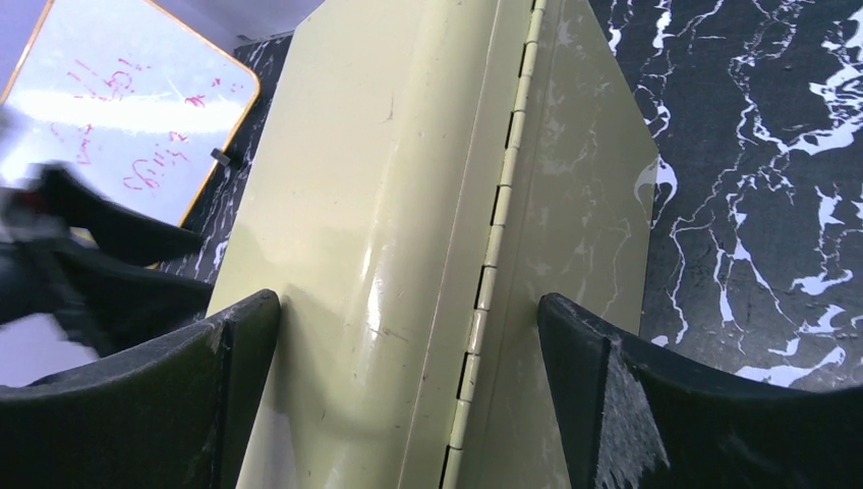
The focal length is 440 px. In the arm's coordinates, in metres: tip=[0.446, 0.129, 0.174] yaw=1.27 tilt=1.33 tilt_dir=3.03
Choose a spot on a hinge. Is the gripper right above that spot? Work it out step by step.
Hinge: at (531, 45)
Going straight down, the gripper lands at: (408, 301)
Offset right in the picture ≈ 0.055 m
Offset up in the picture ≈ 0.076 m
Picture right, in the arm's axes = (cos(yaw), sin(yaw)) = (cos(1.27), sin(1.27)) = (0.296, 0.955)
Picture up, in the arm's axes = (-sin(yaw), cos(yaw)) = (-0.955, 0.296)
Move = offset right × picture right + offset up × picture up = 0.055 × (0.296, 0.955) + 0.076 × (-0.955, 0.296) = (-0.056, 0.075) m
Goal = tip + move = (0.446, 0.129) + (-0.056, 0.075) = (0.390, 0.204) m
Length of the move = √((-0.056)² + 0.075²) = 0.094 m
Lined up (within 0.02 m)? 0.094 ≥ 0.02, so no
